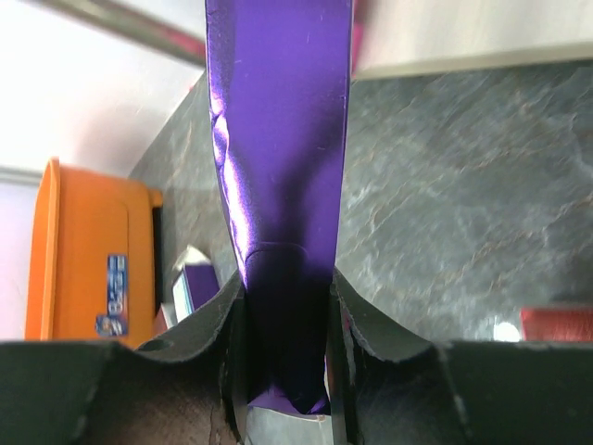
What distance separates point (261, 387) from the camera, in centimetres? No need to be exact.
12
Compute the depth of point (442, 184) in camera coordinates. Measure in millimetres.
240
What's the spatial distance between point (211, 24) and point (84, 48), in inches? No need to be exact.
20
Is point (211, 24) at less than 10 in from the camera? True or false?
true
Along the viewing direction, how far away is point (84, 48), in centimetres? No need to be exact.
49
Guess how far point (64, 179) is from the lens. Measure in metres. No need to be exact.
0.53
